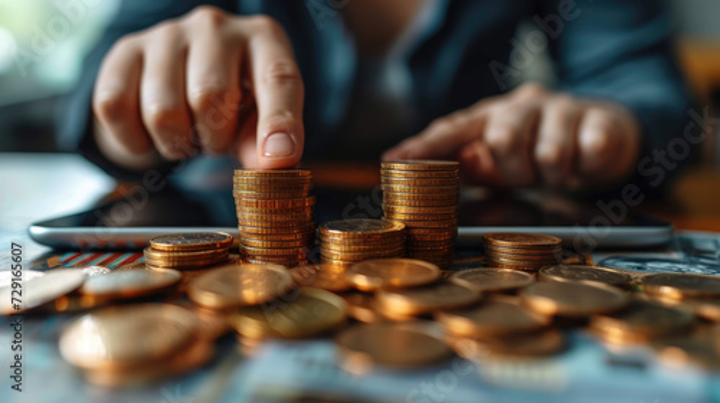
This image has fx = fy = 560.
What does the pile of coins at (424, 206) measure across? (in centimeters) 2.0 centimeters
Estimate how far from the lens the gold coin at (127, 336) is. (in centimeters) 10.0 centimeters
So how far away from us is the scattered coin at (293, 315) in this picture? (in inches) 4.4 inches
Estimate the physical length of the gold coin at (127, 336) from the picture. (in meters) 0.025 meters
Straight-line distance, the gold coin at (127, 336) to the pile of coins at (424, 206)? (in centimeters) 7.8 centimeters
